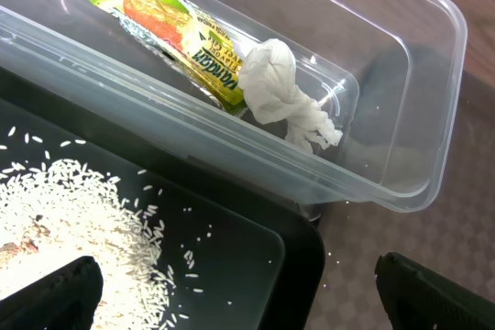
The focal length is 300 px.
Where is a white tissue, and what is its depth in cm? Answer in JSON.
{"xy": [276, 100], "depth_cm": 19.3}
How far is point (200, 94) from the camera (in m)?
0.217
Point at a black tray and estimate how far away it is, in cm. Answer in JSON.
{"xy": [259, 258], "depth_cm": 21.5}
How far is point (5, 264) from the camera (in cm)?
17.8
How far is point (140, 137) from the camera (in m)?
0.182
